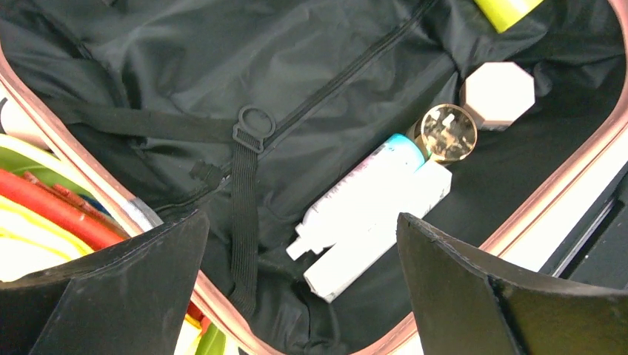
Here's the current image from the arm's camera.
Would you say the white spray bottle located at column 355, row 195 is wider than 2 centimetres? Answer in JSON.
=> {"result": true}
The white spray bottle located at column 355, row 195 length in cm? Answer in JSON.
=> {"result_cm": 15.8}
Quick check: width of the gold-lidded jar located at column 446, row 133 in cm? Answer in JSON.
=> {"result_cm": 5.9}
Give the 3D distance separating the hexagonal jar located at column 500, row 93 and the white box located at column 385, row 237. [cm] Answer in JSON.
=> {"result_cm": 18.8}
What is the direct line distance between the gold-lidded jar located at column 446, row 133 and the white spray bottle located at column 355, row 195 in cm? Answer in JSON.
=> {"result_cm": 10.6}
